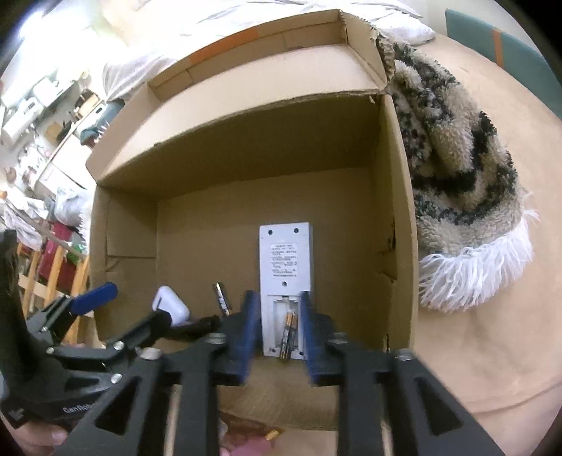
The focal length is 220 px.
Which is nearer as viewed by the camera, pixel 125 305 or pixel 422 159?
pixel 422 159

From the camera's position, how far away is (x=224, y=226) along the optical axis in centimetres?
22.7

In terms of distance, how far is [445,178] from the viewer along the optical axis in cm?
16.4

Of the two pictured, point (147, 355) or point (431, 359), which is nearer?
point (147, 355)

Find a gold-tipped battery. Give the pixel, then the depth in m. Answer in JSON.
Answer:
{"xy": [288, 333], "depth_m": 0.177}

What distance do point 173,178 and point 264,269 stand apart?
0.132 m

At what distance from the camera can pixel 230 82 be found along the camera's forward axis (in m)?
0.153

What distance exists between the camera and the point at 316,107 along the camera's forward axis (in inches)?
4.04

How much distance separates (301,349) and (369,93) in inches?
7.60

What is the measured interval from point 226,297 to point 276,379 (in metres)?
0.100

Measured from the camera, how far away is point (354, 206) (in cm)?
18.3

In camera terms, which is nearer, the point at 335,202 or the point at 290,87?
the point at 290,87

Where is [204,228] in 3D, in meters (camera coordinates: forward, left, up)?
(0.237, 0.086, 0.017)

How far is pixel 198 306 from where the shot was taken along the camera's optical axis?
231 millimetres

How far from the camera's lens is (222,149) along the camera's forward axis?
0.489 feet

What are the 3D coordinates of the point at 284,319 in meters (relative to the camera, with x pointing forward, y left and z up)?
(0.179, -0.004, -0.066)

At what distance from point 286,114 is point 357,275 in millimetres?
138

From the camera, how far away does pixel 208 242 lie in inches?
9.19
